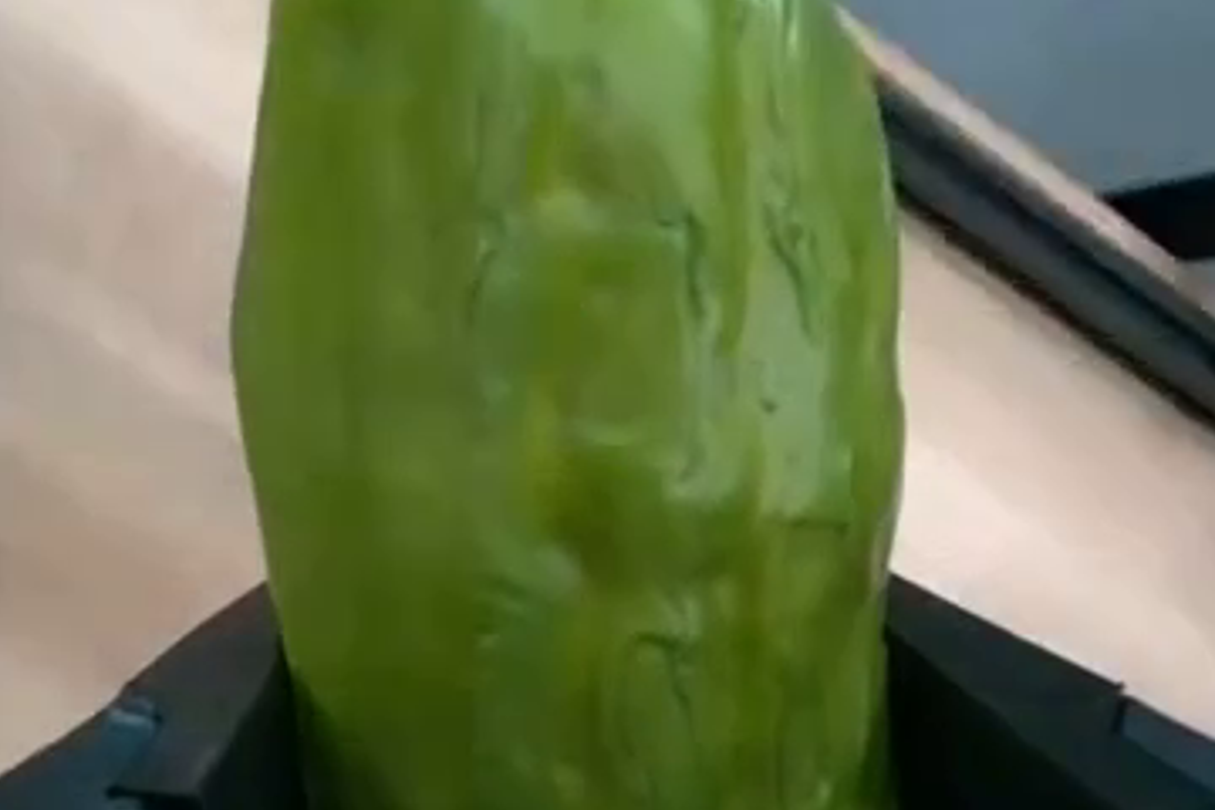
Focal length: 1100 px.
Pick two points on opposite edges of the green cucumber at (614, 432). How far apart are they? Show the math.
Physical size ≈ 4.8 cm
Edge pixels: (244, 432), (902, 432)
Apparent size = 902 - 244 = 658 px
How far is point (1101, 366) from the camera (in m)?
0.33
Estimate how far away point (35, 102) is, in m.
0.30
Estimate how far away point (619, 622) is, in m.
0.07
